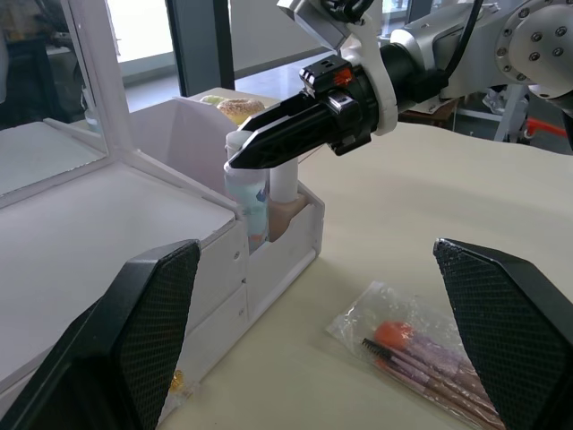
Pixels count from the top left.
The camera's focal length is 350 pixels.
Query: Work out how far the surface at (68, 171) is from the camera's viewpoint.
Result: Around 0.256 m.
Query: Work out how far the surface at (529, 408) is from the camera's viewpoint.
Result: Around 0.064 m.
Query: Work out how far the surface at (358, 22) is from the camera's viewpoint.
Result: Around 0.224 m.
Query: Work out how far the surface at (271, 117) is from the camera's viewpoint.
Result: Around 0.274 m.
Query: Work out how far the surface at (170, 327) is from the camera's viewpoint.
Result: Around 0.078 m.
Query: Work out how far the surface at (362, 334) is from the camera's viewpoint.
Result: Around 0.286 m.
